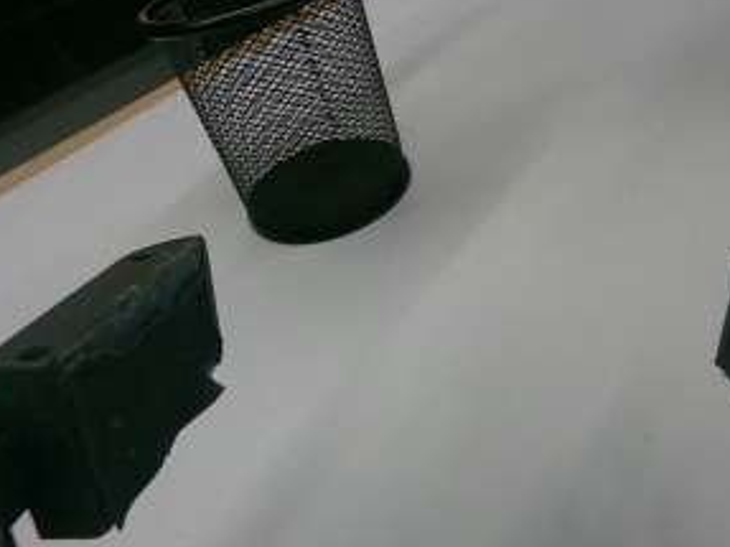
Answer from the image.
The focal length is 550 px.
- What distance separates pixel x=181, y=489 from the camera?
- That's 0.174 m.
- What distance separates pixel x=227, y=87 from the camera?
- That's 0.222 m.
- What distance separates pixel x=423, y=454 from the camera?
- That's 0.158 m.
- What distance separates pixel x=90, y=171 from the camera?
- That's 0.388 m.
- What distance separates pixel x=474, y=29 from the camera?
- That's 0.404 m.
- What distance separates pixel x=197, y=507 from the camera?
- That's 0.168 m.
